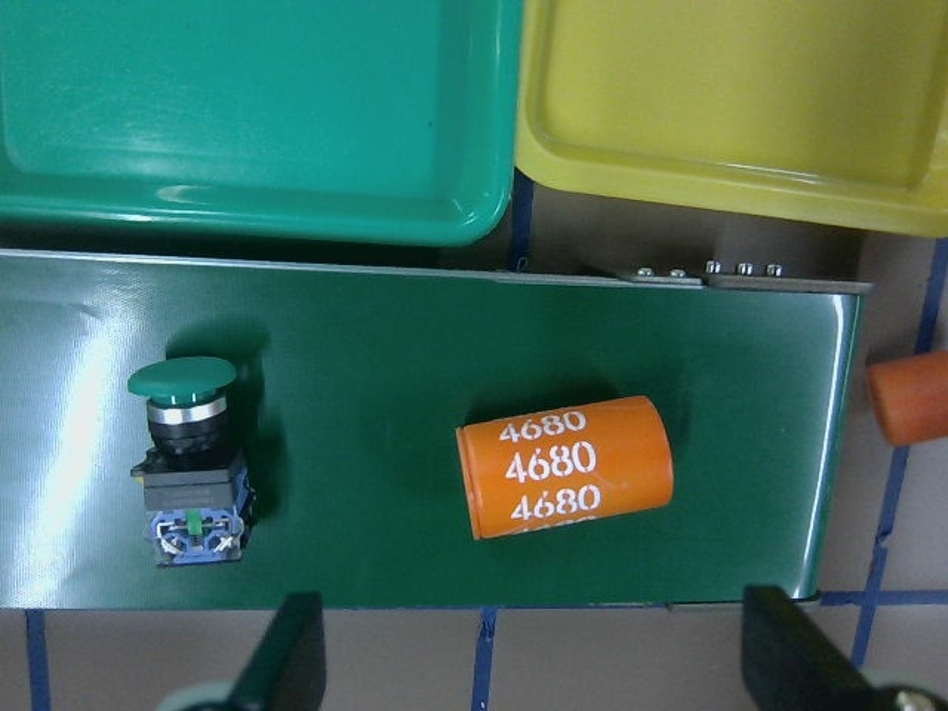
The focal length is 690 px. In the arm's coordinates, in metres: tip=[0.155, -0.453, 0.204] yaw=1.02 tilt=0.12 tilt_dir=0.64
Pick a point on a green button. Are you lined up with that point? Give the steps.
Green button: at (179, 381)
Going straight down, the gripper lands at: (477, 462)
Offset right in the picture ≈ -0.110 m
Offset up in the picture ≈ 0.036 m
Picture right, in the arm's axes = (cos(yaw), sin(yaw)) = (cos(1.02), sin(1.02)) = (0.523, 0.852)
Picture up, in the arm's axes = (-sin(yaw), cos(yaw)) = (-0.852, 0.523)
Move = offset right × picture right + offset up × picture up = -0.110 × (0.523, 0.852) + 0.036 × (-0.852, 0.523) = (-0.088, -0.075) m
New position = tip + move = (0.155, -0.453) + (-0.088, -0.075) = (0.067, -0.528) m
Length of the move = √((-0.088)² + (-0.075)²) = 0.116 m
Lined up (within 0.02 m)? 0.116 ≥ 0.02, so no
